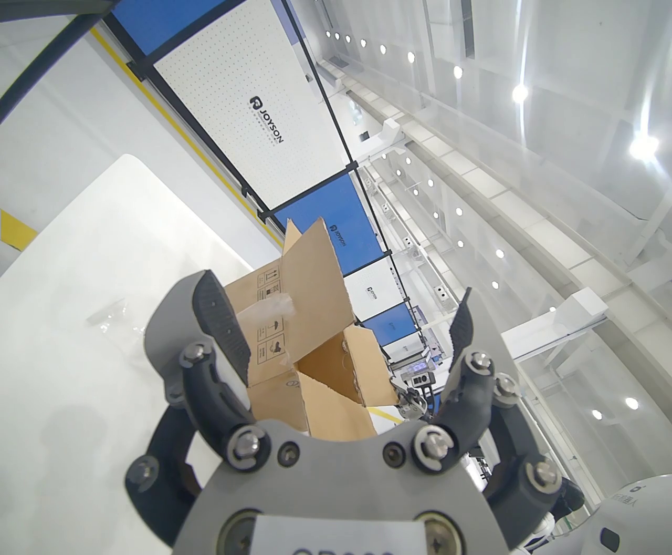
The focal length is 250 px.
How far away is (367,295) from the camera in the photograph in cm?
421.5

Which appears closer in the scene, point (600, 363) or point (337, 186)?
point (337, 186)

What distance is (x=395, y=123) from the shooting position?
23.911 feet

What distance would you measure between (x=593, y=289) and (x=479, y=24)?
17.417 feet

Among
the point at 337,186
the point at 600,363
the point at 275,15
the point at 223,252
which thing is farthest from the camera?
the point at 600,363

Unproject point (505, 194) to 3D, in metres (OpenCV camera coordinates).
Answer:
(3.712, -1.877, 5.559)

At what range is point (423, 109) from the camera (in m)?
6.743

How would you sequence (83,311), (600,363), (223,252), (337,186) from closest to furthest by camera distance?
(83,311) < (223,252) < (337,186) < (600,363)

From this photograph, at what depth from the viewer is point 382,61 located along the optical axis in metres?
7.206

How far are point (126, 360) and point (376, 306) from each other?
431.6 cm

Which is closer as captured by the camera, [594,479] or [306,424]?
[306,424]

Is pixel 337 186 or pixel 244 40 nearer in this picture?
pixel 244 40

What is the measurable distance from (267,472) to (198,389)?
0.103 feet

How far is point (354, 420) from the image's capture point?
0.438 meters

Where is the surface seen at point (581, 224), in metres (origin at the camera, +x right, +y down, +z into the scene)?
(4.546, -1.012, 4.483)

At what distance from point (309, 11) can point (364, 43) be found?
1.929 meters

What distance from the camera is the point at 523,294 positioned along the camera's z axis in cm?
578.3

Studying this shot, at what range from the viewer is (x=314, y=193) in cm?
270.8

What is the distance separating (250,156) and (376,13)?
742.3 cm

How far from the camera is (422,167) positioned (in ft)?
24.699

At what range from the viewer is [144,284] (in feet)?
1.210

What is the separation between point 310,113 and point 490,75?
4786 mm

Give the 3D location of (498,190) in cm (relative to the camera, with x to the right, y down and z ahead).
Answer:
(360.2, -200.4, 565.8)
